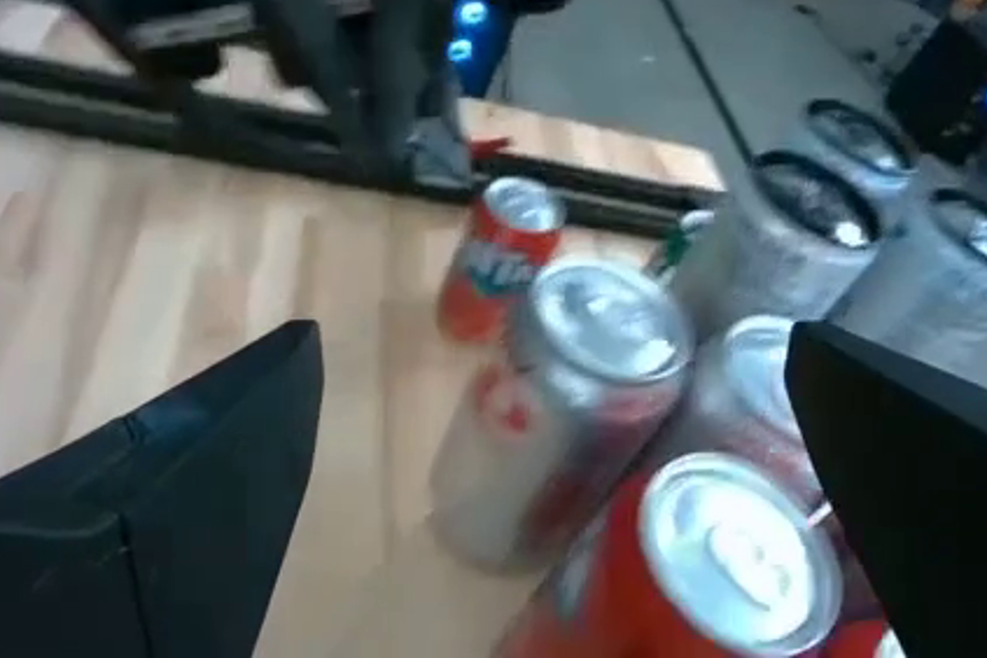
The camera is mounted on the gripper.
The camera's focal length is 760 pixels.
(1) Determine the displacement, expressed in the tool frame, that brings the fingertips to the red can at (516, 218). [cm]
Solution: Left: 0.3 centimeters, down: 11.5 centimeters and forward: 38.1 centimeters
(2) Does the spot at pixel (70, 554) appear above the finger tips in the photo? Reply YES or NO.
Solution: NO
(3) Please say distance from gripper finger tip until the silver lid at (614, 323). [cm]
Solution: Roughly 14.9 centimeters
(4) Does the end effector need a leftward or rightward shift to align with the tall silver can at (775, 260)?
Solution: Right
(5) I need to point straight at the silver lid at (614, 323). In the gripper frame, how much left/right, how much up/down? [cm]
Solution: Right: 2.7 centimeters and down: 6.3 centimeters
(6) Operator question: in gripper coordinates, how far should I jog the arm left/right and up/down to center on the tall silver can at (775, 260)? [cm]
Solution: Right: 8.6 centimeters and down: 4.9 centimeters
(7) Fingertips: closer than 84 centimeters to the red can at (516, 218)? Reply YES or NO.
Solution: YES
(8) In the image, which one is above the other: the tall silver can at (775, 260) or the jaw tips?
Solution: The tall silver can at (775, 260)
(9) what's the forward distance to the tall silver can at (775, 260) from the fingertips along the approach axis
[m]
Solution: Roughly 0.154 meters
